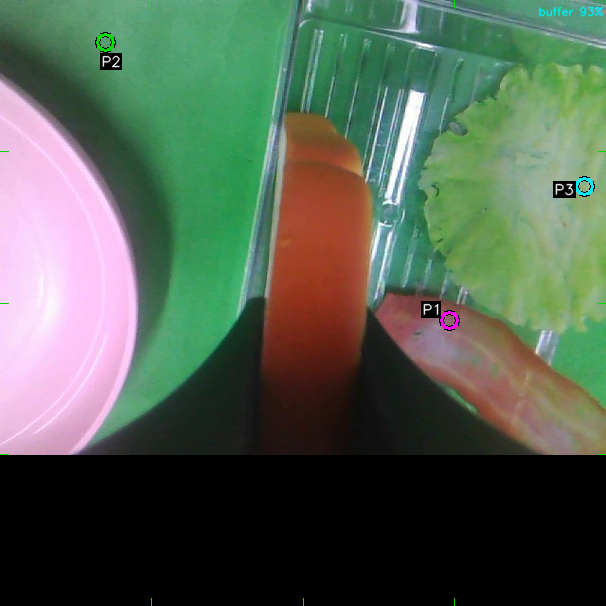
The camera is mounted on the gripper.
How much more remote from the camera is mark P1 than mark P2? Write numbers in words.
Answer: Forty-six millimetres
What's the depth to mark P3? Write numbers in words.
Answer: One hundred ninety-two millimetres
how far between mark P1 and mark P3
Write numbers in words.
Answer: Eighty-nine millimetres
